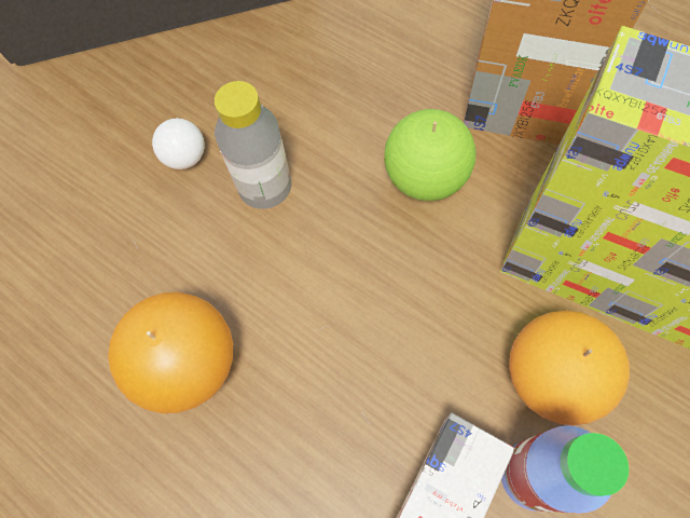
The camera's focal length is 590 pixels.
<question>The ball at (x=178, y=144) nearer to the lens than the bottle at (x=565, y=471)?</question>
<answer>No.</answer>
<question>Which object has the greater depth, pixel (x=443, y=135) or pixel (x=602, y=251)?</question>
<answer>Of pixel (x=443, y=135) and pixel (x=602, y=251), the more remote from the camera is pixel (x=443, y=135).</answer>
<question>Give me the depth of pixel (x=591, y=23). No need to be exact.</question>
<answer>The z-distance from the camera to pixel (x=591, y=23) is 0.39 m.</answer>
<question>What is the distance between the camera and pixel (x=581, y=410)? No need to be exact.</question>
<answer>From the viewpoint of this photo, pixel (x=581, y=410) is 0.37 m away.</answer>
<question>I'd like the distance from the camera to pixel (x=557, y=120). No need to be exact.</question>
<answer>The depth at pixel (x=557, y=120) is 0.48 m.</answer>
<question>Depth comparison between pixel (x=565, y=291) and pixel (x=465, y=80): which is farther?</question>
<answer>Of pixel (x=565, y=291) and pixel (x=465, y=80), the more remote from the camera is pixel (x=465, y=80).</answer>
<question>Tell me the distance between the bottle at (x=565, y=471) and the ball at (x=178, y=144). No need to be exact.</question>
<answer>The estimated distance from the ball at (x=178, y=144) to the bottle at (x=565, y=471) is 0.37 m.</answer>
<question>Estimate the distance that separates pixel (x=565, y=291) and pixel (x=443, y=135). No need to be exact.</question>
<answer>The distance separating pixel (x=565, y=291) and pixel (x=443, y=135) is roughly 0.15 m.</answer>
